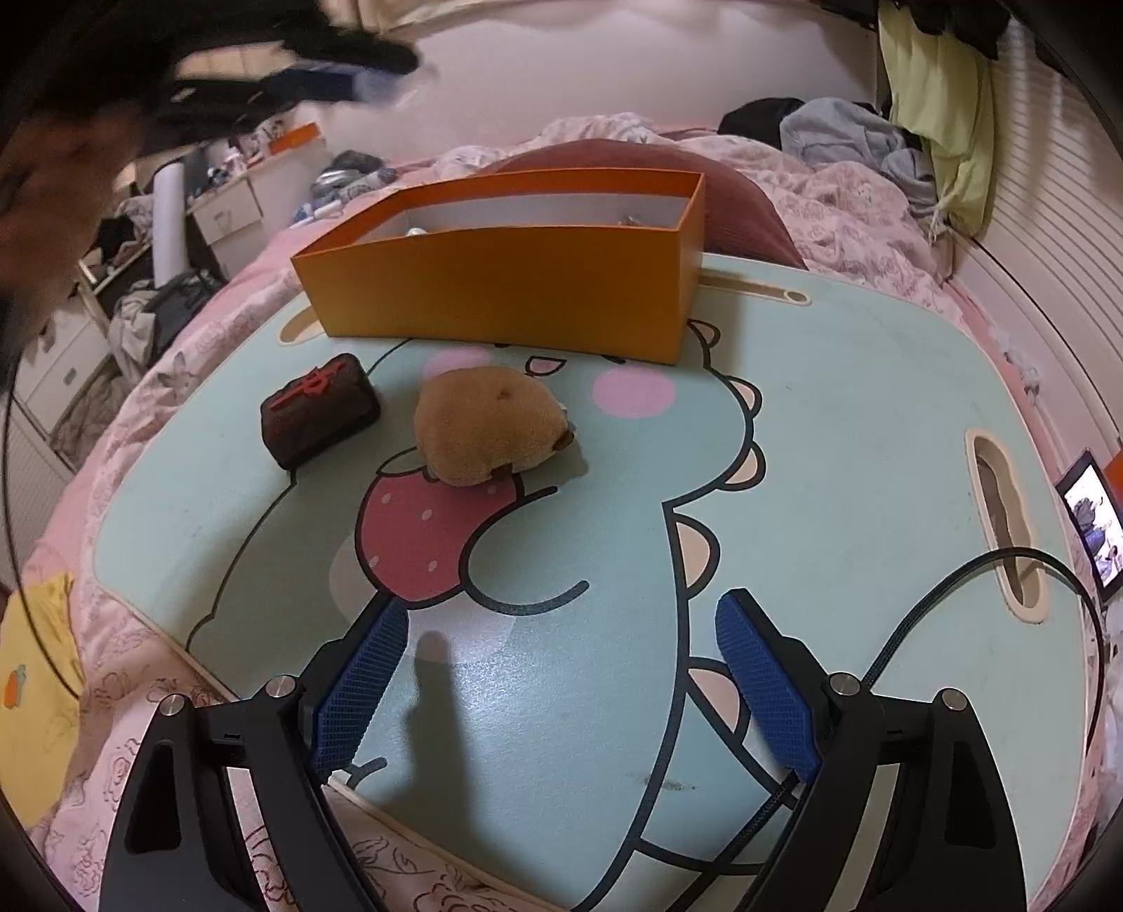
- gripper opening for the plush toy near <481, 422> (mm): 51
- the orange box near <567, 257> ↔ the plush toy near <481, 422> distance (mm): 83
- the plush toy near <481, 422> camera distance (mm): 139
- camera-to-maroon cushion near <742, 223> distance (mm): 261
